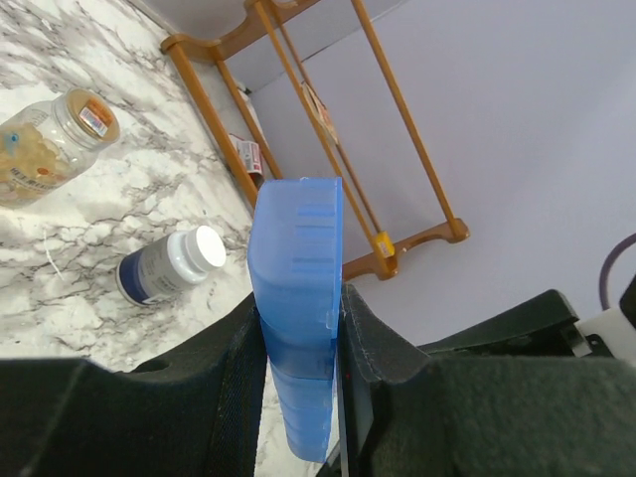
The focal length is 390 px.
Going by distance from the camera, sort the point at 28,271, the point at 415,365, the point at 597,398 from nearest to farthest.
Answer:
1. the point at 597,398
2. the point at 415,365
3. the point at 28,271

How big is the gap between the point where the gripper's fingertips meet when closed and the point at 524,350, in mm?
163

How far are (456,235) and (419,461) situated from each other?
2.215 ft

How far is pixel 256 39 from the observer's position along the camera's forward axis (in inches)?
27.07

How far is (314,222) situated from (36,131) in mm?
236

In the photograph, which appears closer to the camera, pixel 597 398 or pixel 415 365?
pixel 597 398

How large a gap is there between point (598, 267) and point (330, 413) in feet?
2.41

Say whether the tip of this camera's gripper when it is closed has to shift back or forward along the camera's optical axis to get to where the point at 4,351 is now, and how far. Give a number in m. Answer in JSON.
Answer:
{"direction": "forward", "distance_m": 0.088}

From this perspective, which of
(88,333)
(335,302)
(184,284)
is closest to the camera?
(335,302)

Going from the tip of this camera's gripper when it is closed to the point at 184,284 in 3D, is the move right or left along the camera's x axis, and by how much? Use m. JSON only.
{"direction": "left", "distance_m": 0.110}

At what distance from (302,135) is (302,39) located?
0.651 feet

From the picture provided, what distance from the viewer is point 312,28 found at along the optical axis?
2.617 feet

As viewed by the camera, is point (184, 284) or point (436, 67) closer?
point (184, 284)

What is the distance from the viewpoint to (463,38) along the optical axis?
78.2 centimetres

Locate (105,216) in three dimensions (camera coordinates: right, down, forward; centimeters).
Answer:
(-19.8, -2.5, 35.4)

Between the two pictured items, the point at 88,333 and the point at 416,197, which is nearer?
the point at 88,333

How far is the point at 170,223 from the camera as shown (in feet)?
1.44

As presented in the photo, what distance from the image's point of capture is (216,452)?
0.07 m

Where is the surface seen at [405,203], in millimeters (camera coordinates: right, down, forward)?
(175, -84, 809)

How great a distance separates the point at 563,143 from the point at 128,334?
30.45 inches

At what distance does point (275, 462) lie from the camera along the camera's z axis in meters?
0.44

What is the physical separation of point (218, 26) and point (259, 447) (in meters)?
0.69

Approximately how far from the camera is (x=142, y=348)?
1.094ft

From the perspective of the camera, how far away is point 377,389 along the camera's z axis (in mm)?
51

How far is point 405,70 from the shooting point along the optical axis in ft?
2.69

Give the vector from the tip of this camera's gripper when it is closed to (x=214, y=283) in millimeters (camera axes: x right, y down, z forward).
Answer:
(-122, 30, 320)

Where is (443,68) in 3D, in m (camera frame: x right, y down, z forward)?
(0.250, -0.360, 0.794)
